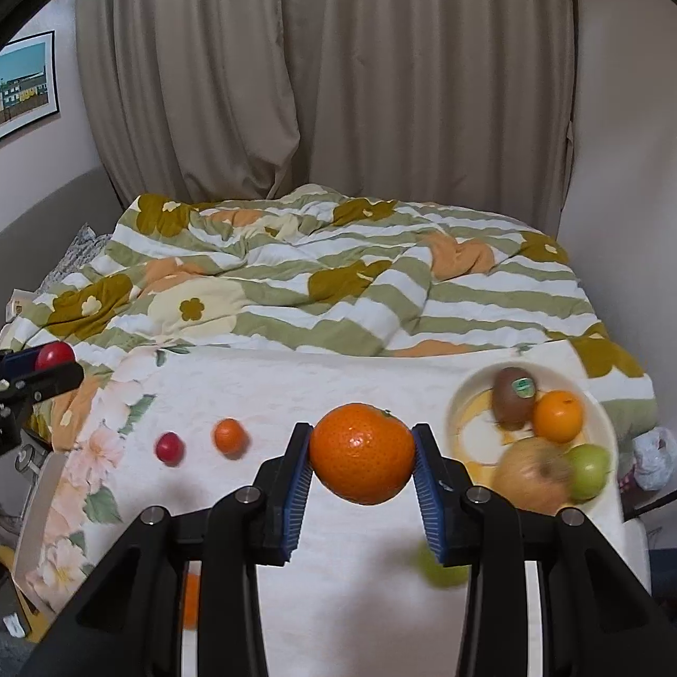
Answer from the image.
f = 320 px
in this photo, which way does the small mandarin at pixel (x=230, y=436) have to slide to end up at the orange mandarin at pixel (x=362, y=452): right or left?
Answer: Right.
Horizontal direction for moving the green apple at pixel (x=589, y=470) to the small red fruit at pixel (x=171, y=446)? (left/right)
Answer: Left.
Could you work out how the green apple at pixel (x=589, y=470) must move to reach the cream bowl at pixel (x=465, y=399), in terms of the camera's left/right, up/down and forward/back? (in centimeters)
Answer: Left by 9 cm / up by 6 cm / forward by 10 cm.
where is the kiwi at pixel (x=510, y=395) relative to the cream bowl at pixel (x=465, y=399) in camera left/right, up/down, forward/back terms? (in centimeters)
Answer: Right by 4 cm / up by 1 cm / back by 3 cm.
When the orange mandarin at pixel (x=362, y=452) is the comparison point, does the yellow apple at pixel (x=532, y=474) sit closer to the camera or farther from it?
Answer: Farther.
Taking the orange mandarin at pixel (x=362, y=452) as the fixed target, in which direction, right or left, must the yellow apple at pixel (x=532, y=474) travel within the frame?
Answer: Left.
